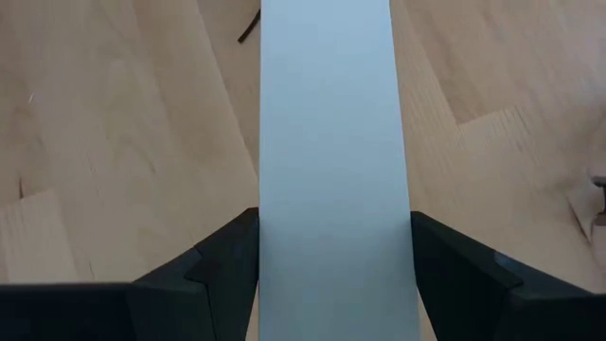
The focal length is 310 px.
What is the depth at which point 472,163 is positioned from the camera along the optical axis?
0.651ft

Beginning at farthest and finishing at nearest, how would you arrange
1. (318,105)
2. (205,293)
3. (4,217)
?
(4,217)
(318,105)
(205,293)

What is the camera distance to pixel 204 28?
221mm

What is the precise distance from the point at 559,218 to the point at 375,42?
169mm

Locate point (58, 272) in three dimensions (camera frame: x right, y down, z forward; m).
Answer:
(-0.163, 0.066, 0.201)

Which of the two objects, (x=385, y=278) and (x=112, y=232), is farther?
(x=112, y=232)

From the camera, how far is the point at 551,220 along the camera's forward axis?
189 mm

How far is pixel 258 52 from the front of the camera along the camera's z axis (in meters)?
0.220

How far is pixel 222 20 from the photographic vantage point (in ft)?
0.731

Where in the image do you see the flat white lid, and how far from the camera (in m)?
[327,142], 0.109 m

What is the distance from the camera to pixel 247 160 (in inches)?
8.33

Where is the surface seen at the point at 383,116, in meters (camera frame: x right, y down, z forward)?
(0.028, -0.020, 0.110)

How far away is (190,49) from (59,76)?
95 mm

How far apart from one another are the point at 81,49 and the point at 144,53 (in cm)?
4.6

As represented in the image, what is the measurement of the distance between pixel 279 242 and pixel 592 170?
21.0 centimetres

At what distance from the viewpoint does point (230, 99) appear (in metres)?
0.216

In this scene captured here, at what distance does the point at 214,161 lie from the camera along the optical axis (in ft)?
0.691

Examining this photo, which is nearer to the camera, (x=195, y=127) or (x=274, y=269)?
(x=274, y=269)
